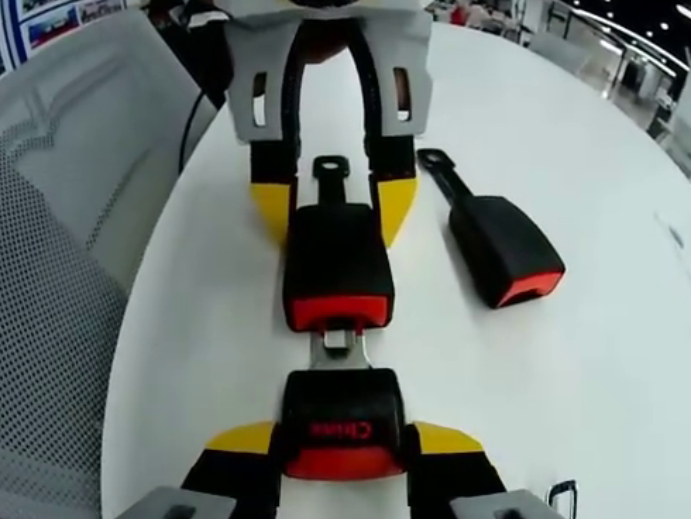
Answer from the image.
<question>What's the camera depth reading for the spot at pixel x=208, y=209?</question>
<answer>21.2 cm</answer>
<question>quick check: the spot at pixel x=237, y=172 or the spot at pixel x=126, y=404 closer to cam?</question>
<answer>the spot at pixel x=126, y=404</answer>
<question>distance from camera to the spot at pixel x=449, y=134?</question>
<answer>28.6 cm</answer>
<question>What is the distance between the camera and the spot at pixel x=365, y=326?</question>
<answer>14.7 cm</answer>
